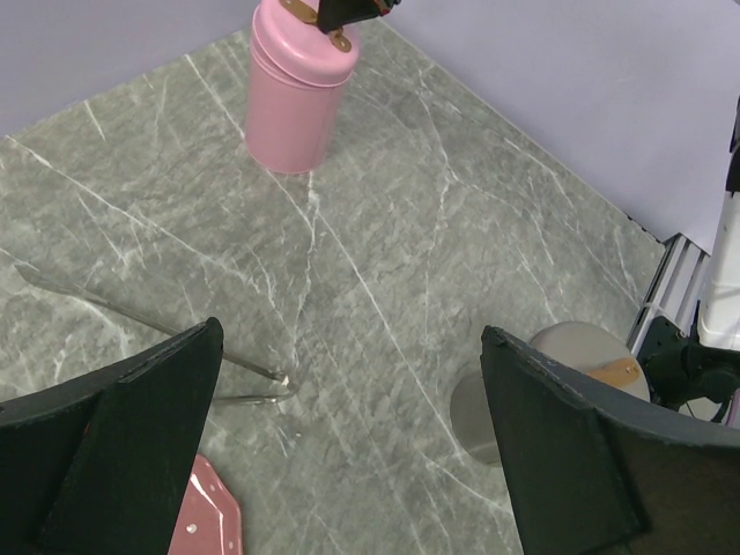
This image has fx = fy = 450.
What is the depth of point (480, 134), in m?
0.708
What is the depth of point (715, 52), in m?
0.572
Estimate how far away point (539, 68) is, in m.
0.710
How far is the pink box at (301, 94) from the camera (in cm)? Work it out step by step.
Actual size ≈ 9.7 cm
Endpoints: (250, 76), (338, 107)
Size in pixels = √((338 − 250)² + (107 − 76)²) = 93 px
Distance = focal length × actual size ÷ size in pixels = 450 × 9.7 ÷ 93 = 46.9 cm
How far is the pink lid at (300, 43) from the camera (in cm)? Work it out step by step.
Actual size ≈ 10.3 cm
Endpoints: (253, 28), (355, 62)
Size in pixels = √((355 − 253)² + (62 − 28)²) = 108 px
Distance = focal length × actual size ÷ size in pixels = 450 × 10.3 ÷ 108 = 42.9 cm
